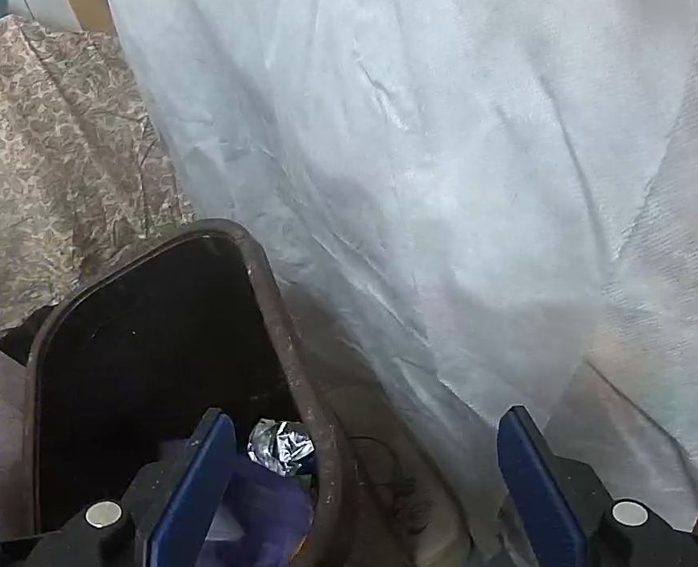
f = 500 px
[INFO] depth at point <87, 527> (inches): 2.6
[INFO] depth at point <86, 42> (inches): 27.5
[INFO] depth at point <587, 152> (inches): 4.8
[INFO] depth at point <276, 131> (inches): 11.9
